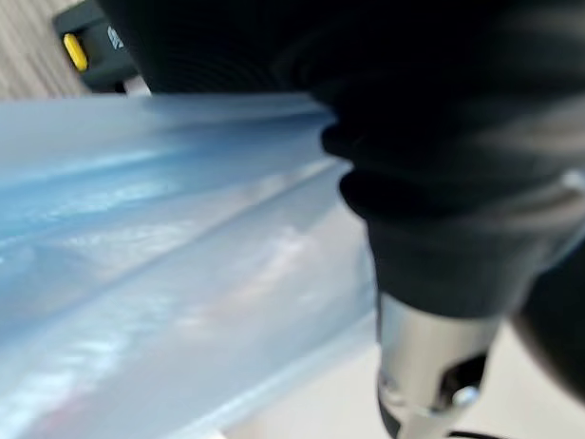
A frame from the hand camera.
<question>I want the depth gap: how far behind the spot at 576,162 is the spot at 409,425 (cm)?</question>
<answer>3.1 cm.</answer>
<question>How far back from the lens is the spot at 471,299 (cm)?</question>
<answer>6.8 cm.</answer>
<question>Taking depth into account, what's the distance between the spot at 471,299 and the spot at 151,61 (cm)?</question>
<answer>12.5 cm.</answer>
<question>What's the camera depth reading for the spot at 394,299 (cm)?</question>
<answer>7.9 cm.</answer>
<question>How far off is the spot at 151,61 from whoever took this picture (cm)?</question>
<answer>11.0 cm.</answer>
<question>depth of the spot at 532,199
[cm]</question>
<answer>6.0 cm.</answer>
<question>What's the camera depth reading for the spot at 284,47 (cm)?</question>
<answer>6.5 cm.</answer>
